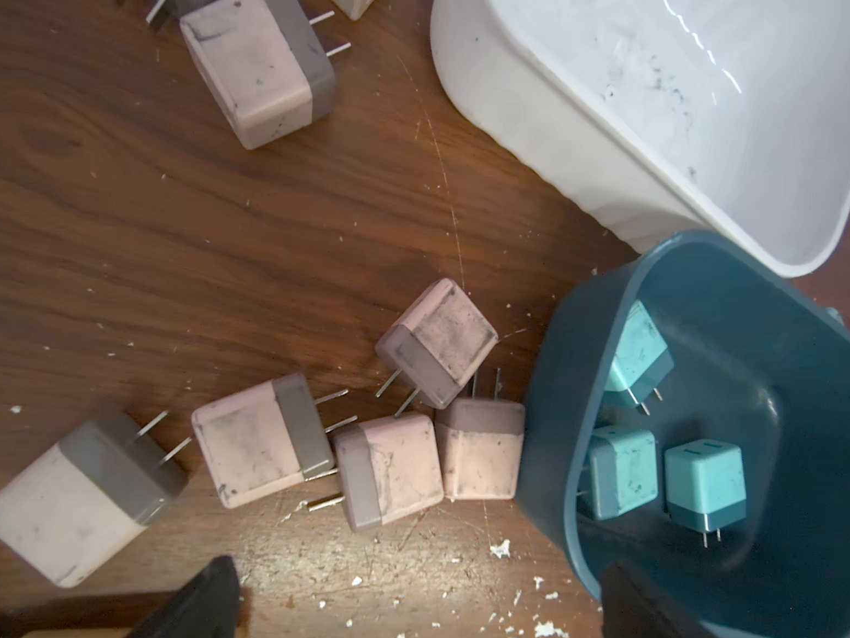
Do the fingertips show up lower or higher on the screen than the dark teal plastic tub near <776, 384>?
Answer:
lower
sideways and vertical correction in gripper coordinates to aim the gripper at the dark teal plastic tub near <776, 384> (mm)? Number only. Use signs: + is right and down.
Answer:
(258, 51)
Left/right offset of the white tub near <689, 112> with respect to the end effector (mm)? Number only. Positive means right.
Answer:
182
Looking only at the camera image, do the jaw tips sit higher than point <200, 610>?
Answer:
yes
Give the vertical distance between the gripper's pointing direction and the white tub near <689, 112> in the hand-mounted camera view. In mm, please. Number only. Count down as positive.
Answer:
-108
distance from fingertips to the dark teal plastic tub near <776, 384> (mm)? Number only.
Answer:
308
